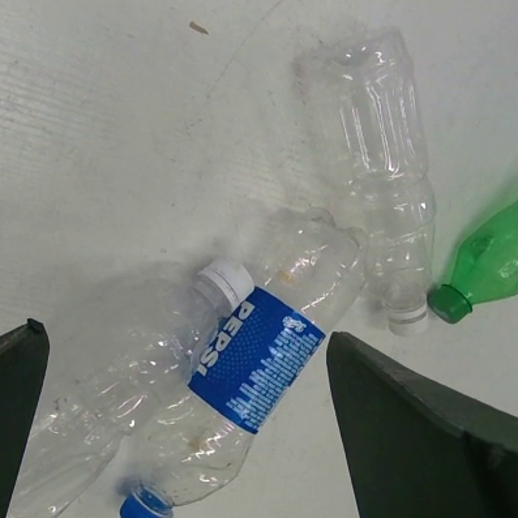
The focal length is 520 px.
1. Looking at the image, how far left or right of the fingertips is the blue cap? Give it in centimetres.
3.0 left
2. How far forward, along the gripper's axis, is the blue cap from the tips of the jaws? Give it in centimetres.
0.7
